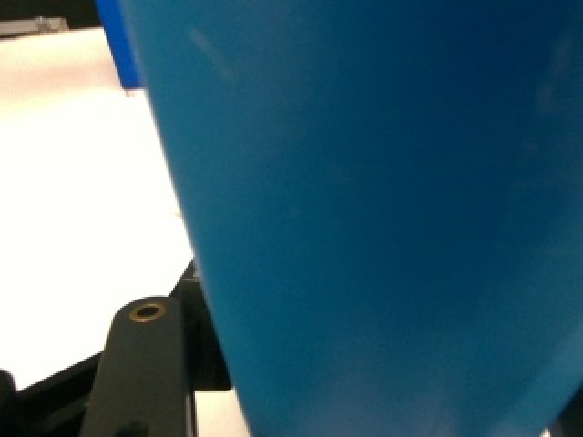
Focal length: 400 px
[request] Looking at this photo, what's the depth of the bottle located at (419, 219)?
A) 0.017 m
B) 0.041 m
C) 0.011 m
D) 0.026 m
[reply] B)
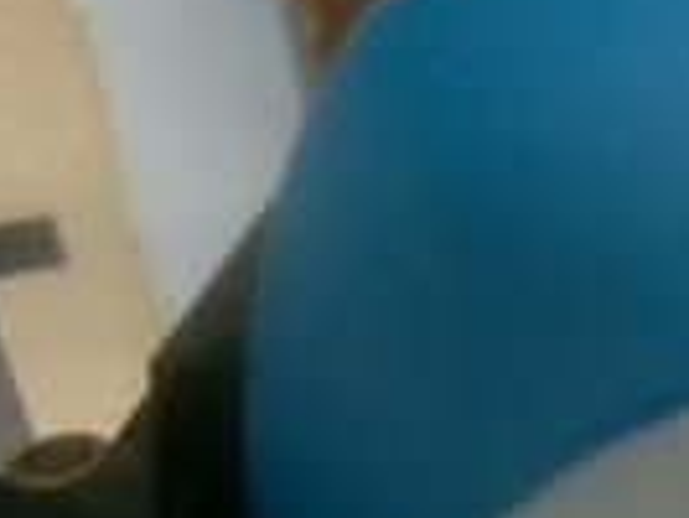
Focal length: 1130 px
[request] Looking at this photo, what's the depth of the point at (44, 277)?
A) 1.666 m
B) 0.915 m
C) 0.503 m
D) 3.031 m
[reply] C)
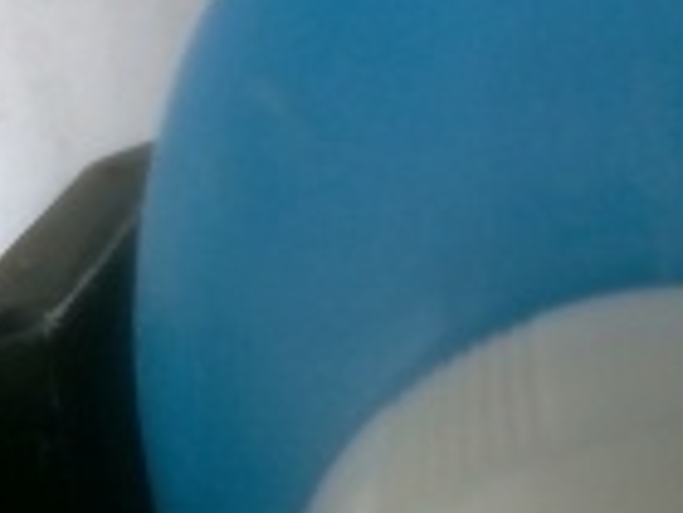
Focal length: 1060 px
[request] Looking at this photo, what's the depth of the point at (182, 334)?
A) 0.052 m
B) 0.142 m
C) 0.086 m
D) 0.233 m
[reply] C)
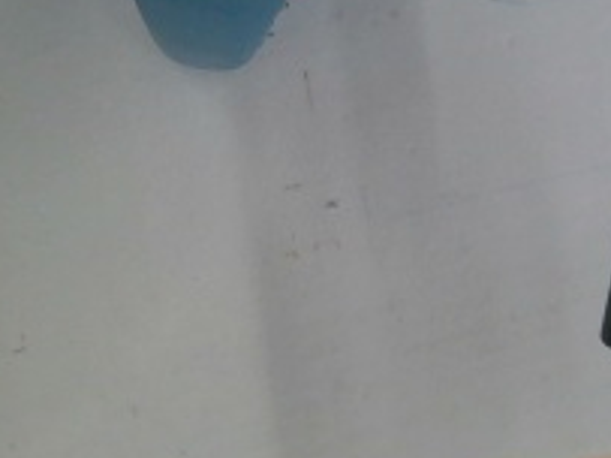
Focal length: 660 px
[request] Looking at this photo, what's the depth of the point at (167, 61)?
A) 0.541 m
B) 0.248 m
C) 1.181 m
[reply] B)
